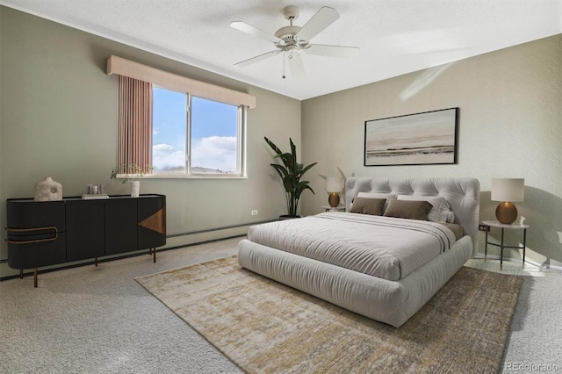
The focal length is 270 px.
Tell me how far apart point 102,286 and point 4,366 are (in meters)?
1.11

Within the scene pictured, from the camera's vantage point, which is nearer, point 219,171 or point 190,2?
point 190,2

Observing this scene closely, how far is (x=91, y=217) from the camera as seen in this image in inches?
111

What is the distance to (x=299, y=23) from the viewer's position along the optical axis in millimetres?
2963

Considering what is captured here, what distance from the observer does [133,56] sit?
351cm

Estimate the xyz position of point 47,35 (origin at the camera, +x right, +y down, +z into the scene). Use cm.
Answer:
(-248, -161, 291)

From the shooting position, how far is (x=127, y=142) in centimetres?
347

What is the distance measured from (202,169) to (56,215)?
205 centimetres

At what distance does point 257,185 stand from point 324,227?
2446 mm

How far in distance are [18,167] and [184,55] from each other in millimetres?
2368

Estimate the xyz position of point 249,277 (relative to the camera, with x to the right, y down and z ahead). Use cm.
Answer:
(-32, 94, 283)

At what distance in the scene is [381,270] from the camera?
6.41 ft

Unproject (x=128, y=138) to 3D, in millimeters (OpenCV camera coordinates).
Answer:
(-1939, -620, 3475)

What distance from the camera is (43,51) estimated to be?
9.48ft

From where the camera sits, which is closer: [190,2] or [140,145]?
[190,2]

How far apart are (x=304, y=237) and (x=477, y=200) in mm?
2434

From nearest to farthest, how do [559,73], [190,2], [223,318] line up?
[223,318]
[190,2]
[559,73]

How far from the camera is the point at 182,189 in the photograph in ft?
13.2

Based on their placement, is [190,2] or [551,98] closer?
[190,2]

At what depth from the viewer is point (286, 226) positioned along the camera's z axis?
2963mm

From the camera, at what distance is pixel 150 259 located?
3.47 m

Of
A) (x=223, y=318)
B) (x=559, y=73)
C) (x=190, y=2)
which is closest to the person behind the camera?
(x=223, y=318)

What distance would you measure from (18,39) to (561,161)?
5.98m
